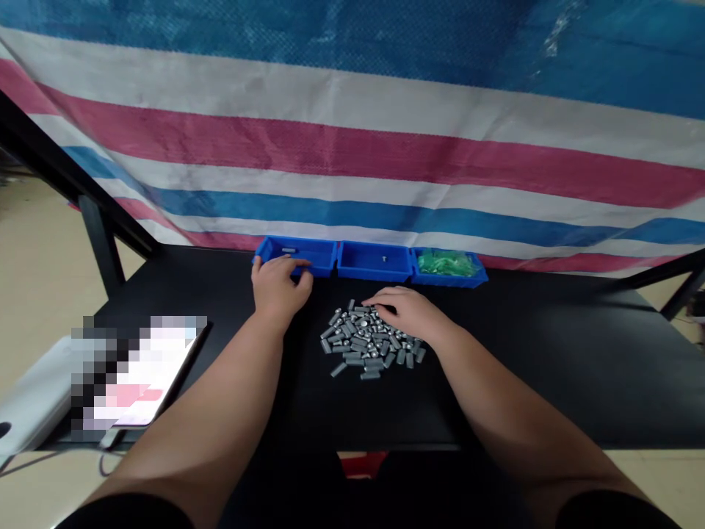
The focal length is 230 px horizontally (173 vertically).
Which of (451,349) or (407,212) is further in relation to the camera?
(407,212)

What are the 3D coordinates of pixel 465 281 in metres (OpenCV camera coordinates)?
(0.225, 0.044, 0.455)

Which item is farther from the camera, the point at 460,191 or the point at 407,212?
the point at 407,212

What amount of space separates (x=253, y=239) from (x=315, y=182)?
0.240 metres

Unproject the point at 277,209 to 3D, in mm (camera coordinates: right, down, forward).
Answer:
(-128, -123, 394)

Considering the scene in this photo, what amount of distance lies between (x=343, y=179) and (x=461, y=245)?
12.05 inches

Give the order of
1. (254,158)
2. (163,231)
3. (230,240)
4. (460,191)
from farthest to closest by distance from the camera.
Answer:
(163,231) > (230,240) > (460,191) > (254,158)

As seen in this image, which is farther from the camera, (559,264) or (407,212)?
(559,264)

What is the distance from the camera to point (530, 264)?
0.543 meters

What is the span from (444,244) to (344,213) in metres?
0.229

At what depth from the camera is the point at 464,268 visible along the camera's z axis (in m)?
0.453

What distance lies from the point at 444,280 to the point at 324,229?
271mm

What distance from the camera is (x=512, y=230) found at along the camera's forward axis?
42.4 cm

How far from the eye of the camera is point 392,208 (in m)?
0.385

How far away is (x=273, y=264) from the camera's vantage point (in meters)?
0.375

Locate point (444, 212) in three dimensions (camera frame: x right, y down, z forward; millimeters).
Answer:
(157, -117, 389)

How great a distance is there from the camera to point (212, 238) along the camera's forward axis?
0.488 m

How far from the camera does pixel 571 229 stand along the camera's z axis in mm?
412

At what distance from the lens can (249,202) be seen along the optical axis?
37.6 cm

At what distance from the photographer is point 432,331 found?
0.332m

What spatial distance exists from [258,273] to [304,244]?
0.145 meters

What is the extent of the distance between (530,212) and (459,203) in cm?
12.3

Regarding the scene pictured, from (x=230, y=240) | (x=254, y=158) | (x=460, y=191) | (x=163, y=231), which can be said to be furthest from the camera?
(x=163, y=231)
